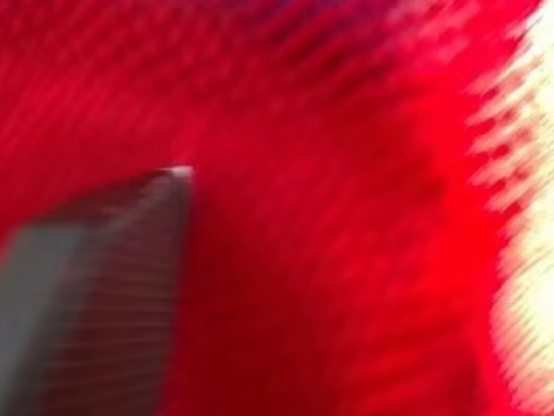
lens-to-surface at (353, 70) distance ... 10.1 cm
the surface at (158, 326) camera depth ... 9.2 cm
which farther the surface at (51, 32) or the surface at (13, 316) ... the surface at (51, 32)
the surface at (7, 55) z-depth ... 11.6 cm
range to the surface at (9, 28) ... 11.7 cm
